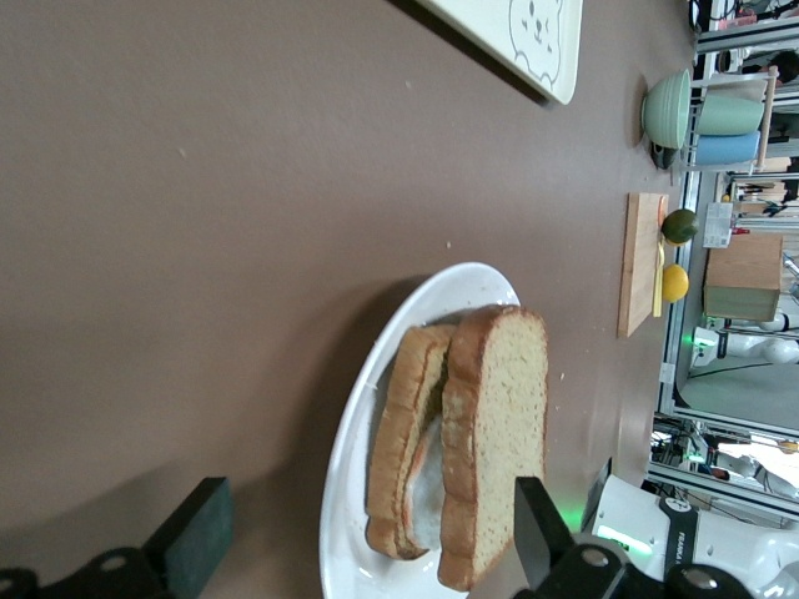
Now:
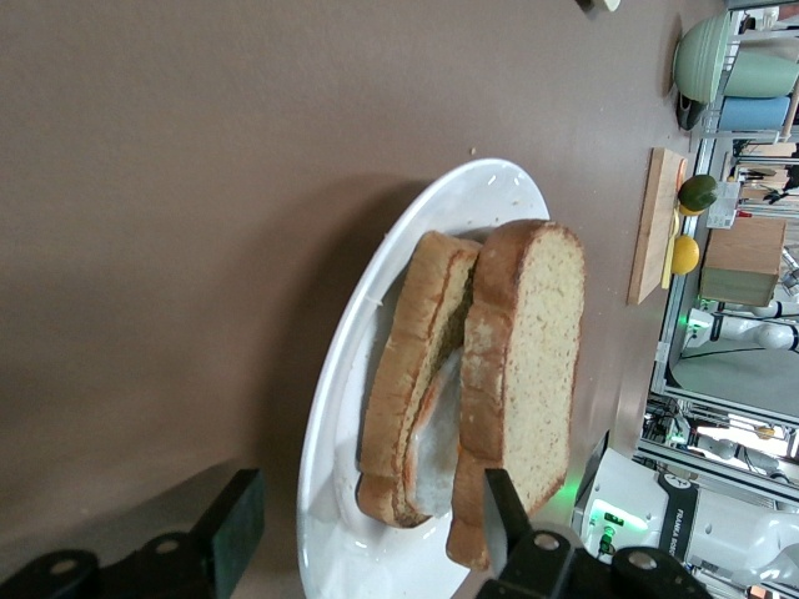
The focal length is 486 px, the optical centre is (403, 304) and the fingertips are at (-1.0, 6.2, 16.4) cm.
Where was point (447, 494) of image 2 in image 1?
[438, 531]
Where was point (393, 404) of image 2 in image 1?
[391, 461]
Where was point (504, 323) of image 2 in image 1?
[472, 396]
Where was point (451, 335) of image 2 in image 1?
[434, 402]
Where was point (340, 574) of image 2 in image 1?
out of view
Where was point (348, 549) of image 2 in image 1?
[359, 579]
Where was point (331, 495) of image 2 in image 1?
[345, 536]
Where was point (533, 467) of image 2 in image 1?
[508, 505]
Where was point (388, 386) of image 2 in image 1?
[386, 446]
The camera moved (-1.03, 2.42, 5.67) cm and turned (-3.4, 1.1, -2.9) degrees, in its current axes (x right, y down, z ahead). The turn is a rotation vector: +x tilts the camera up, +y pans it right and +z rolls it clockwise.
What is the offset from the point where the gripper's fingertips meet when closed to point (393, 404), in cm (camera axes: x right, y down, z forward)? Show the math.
In image 1: (391, 461)
Lens distortion: small
Corrected for the turn = (391, 461) rotated by (3.4, -1.1, 2.9) degrees = (375, 429)
Shift in y = 429 - 404 = 25 px
Pixels from centre = 429 - 304 = 125 px
Depth = (focal length * move down - pixels from centre * move ahead) / shift = (486 * 2.42 - 125 * 5.67) / 25 = (1176.12 - 708.75) / 25 = 467.37 / 25 = 18.7 cm
Right of the camera = (x - centre x) * depth / focal length = (393 - 403) * 18.7 / 486 = -0.4 cm
Down from the camera = (y - centre y) * depth / focal length = (404 - 304) * 18.7 / 486 = 3.8 cm
From the fingertips = (right, down, depth) - fingertips = (-0.4, 3.8, 18.7) - (-1.0, 6.2, 16.4) = (0.6, -2.4, 2.3) cm
If I closed now, would that point be between the fingertips? no
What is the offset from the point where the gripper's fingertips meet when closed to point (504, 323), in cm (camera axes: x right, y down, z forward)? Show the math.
In image 1: (472, 396)
Lens distortion: small
Corrected for the turn = (472, 396) rotated by (3.4, -1.1, 2.9) degrees = (458, 369)
Shift in x = 458 - 504 = -46 px
Pixels from centre = 458 - 403 = 55 px
Depth = (focal length * move right - pixels from centre * move ahead) / shift = (486 * (-1.03) - 55 * 5.67) / (-46) = (-500.58 - 311.85) / (-46) = -812.43 / (-46) = 17.7 cm
Right of the camera = (x - centre x) * depth / focal length = (504 - 403) * 17.7 / 486 = 3.7 cm
Down from the camera = (y - centre y) * depth / focal length = (323 - 304) * 17.7 / 486 = 0.7 cm
From the fingertips = (right, down, depth) - fingertips = (3.7, 0.7, 17.7) - (-1.0, 6.2, 16.4) = (4.7, -5.5, 1.3) cm
If I closed now, would that point be between the fingertips? no
